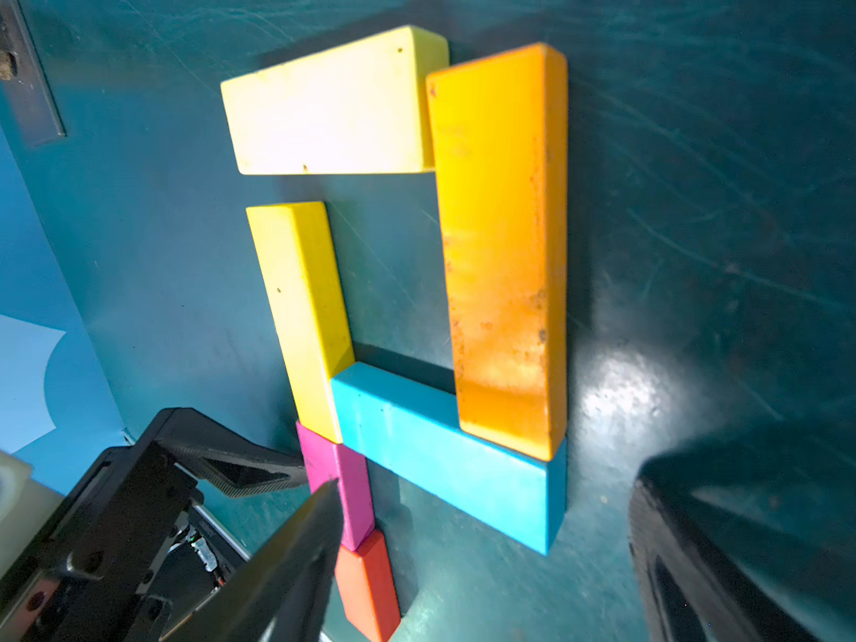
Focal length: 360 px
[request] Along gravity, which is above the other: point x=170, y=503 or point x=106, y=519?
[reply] point x=106, y=519
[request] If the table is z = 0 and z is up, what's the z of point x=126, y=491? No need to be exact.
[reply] 7 cm
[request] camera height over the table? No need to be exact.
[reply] 9 cm
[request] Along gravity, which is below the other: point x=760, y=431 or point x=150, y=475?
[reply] point x=760, y=431
